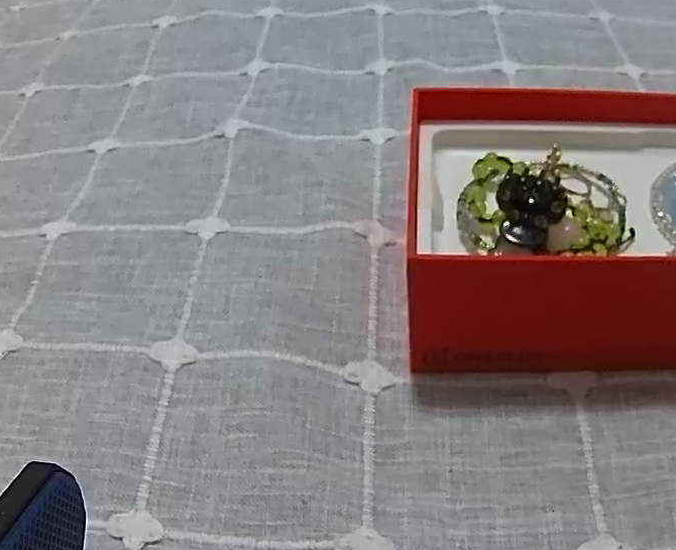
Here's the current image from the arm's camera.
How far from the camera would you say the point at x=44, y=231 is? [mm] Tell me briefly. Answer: Around 322 mm.
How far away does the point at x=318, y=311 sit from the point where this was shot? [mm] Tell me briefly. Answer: 275 mm.
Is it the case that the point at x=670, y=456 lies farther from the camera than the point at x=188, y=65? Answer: No
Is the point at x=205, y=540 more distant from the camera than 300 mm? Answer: No
